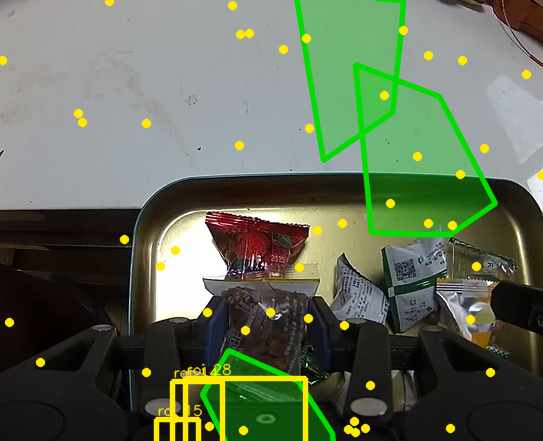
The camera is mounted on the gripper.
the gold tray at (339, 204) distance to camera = 9.7 inches
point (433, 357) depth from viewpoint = 2.9 inches
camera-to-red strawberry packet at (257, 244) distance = 7.8 inches
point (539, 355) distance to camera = 8.3 inches
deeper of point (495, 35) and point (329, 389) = point (495, 35)
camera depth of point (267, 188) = 9.1 inches
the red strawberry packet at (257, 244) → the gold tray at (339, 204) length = 3.1 inches
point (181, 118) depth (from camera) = 10.8 inches
